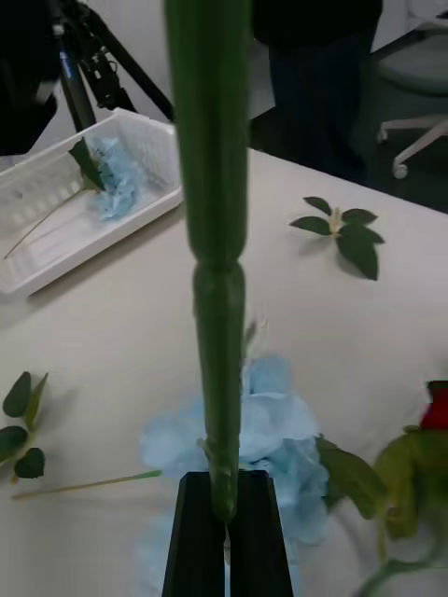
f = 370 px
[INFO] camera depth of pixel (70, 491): 0.33 m
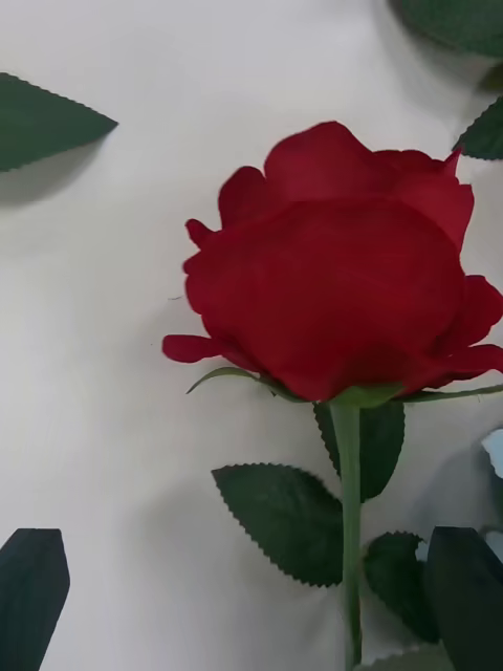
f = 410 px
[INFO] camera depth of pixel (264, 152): 0.16 m
